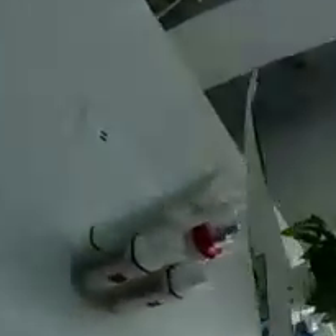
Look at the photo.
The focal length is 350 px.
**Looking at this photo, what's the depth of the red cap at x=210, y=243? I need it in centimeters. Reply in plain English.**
32 centimetres from the camera.

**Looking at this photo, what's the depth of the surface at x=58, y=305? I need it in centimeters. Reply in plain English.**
28 centimetres from the camera.

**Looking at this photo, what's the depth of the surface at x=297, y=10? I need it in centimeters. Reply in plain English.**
233 centimetres from the camera.

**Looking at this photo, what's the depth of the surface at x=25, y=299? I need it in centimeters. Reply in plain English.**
26 centimetres from the camera.

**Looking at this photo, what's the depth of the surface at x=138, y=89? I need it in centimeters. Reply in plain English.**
65 centimetres from the camera.

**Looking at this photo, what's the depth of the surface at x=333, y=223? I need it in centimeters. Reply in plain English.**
237 centimetres from the camera.

